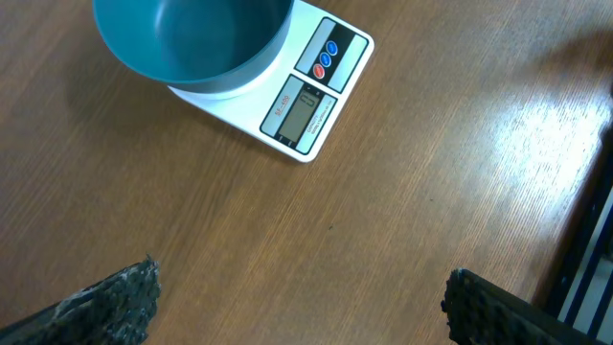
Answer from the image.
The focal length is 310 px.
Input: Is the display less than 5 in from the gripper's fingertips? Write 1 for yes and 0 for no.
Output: 0
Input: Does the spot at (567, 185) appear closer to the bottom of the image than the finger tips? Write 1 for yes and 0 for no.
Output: 0
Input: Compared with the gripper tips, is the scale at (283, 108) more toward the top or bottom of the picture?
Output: top
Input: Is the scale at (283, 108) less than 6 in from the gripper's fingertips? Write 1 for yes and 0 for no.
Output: 0
